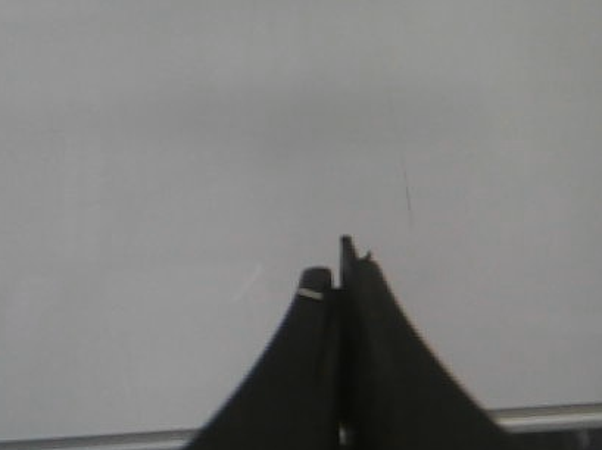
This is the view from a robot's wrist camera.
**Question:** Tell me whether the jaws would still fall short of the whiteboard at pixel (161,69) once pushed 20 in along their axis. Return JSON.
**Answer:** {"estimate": false}

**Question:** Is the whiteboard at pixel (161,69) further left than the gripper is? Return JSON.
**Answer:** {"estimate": true}

